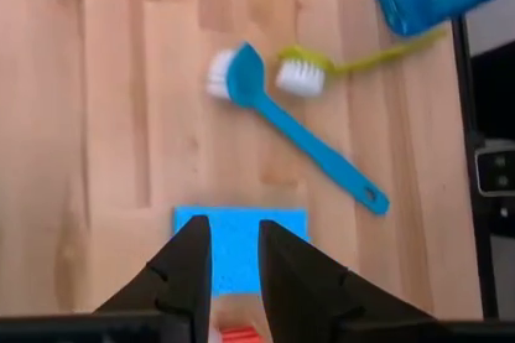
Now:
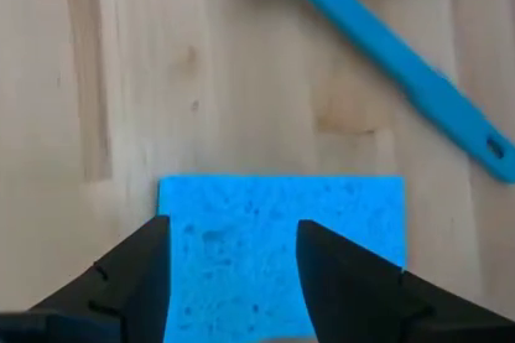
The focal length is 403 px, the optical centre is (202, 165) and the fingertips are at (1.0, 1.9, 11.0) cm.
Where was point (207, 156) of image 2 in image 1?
[202, 196]
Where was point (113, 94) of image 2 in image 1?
[153, 163]
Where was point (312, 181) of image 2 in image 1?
[259, 211]
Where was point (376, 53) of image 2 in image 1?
[295, 143]
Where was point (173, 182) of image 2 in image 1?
[183, 210]
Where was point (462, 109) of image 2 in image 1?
[349, 171]
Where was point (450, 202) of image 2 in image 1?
[341, 225]
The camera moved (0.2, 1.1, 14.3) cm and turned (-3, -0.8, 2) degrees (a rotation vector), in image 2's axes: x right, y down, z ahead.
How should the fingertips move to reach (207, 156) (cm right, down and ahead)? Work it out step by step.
Match in image 1: (202, 196)
Lens distortion: small
With the camera's turn undone = (202, 196) rotated by (3, 0.8, -2) degrees = (208, 175)
Disparity in y = 175 − 156 = 19 px
Pixels from centre = 175 − 165 = 10 px
Depth = (focal length × move down − pixels from centre × move ahead) / disparity = (403 × 1.1 − 10 × 14.3) / 19 = (443.3 − 143) / 19 = 300.3 / 19 = 15.8 cm
Right of the camera = (x − centre x) × depth / focal length = (207 − 202) × 15.8 / 403 = 0.2 cm
Down from the camera = (y − centre y) × depth / focal length = (156 − 165) × 15.8 / 403 = -0.4 cm
From the fingertips = (right, down, depth) − fingertips = (0.2, -0.4, 15.8) − (1.0, 1.9, 11.0) = (-0.8, -2.3, 4.8) cm
Between the fingers? no
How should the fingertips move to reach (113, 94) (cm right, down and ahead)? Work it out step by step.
Match in image 1: (153, 163)
Lens distortion: small
With the camera's turn undone = (153, 163) rotated by (3, 0.8, -2) degrees = (158, 144)
Disparity in y = 144 − 94 = 50 px
Pixels from centre = 144 − 165 = -21 px
Depth = (focal length × move down − pixels from centre × move ahead) / disparity = (403 × 1.1 − (-21) × 14.3) / 50 = (443.3 − (-300.3)) / 50 = 743.6 / 50 = 14.9 cm
Right of the camera = (x − centre x) × depth / focal length = (113 − 202) × 14.9 / 403 = -3.3 cm
Down from the camera = (y − centre y) × depth / focal length = (94 − 165) × 14.9 / 403 = -2.6 cm
From the fingertips = (right, down, depth) − fingertips = (-3.3, -2.6, 14.9) − (1.0, 1.9, 11.0) = (-4.3, -4.5, 3.9) cm
Between the fingers? no
